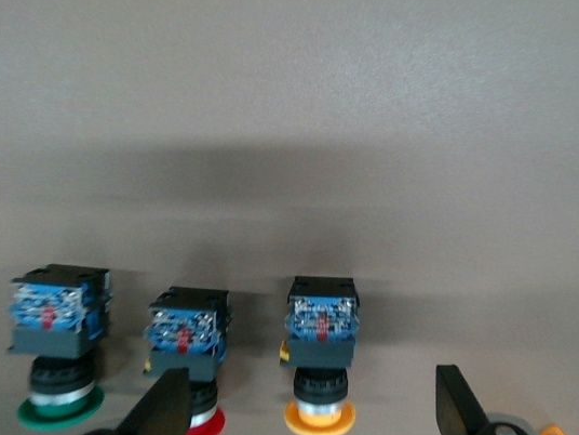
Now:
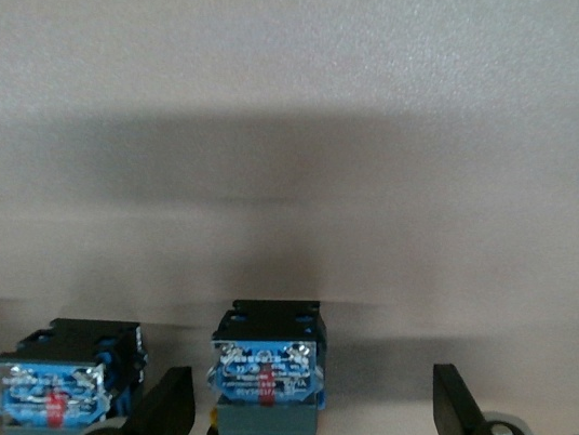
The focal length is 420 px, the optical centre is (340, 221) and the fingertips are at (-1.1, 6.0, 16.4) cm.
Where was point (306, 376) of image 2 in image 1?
[348, 321]
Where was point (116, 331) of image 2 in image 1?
[216, 295]
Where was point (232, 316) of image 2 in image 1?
[298, 285]
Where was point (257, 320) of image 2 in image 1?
[314, 287]
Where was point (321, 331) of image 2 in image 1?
[357, 295]
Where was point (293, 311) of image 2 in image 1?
[337, 282]
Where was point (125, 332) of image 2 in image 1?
[221, 296]
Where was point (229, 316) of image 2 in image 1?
[296, 285]
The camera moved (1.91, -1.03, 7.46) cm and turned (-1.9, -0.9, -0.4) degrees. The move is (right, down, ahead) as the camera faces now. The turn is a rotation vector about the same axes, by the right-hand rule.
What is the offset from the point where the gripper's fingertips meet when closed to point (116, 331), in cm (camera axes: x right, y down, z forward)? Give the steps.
In image 1: (216, 295)
Lens distortion: small
Without the rotation = (216, 295) rotated by (1.9, 0.9, 0.4) degrees = (223, 280)
Parallax in x = 223 - 116 = 107 px
Pixels from centre = 223 - 340 = -117 px
Depth = (focal length * move right - pixels from centre * move ahead) / parallax = (420 * 1.91 - (-117) * 7.46) / 107 = (802.2 - (-872.82)) / 107 = 1675.02 / 107 = 15.7 cm
Right of the camera ≈ -8.5 cm
Down from the camera ≈ 4.2 cm
Offset = (right, down, depth) - fingertips = (-8.5, 4.2, 15.7) - (-1.1, 6.0, 16.4) = (-7.4, -1.8, -0.7) cm
Between the fingers? no
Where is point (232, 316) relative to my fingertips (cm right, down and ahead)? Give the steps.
In image 1: (298, 285)
Lens distortion: small
Without the rotation = (298, 285) rotated by (1.9, 0.9, 0.4) degrees = (304, 270)
Parallax in x = 304 - 232 = 72 px
Pixels from centre = 304 - 340 = -36 px
Depth = (focal length * move right - pixels from centre * move ahead) / parallax = (420 * 1.91 - (-36) * 7.46) / 72 = (802.2 - (-268.56)) / 72 = 1070.76 / 72 = 14.9 cm
Right of the camera = (x - centre x) * depth / focal length = (232 - 340) * 14.9 / 420 = -3.8 cm
Down from the camera = (y - centre y) * depth / focal length = (316 - 221) * 14.9 / 420 = 3.4 cm
Offset = (right, down, depth) - fingertips = (-3.8, 3.4, 14.9) - (-1.1, 6.0, 16.4) = (-2.7, -2.6, -1.5) cm
Between the fingers? no
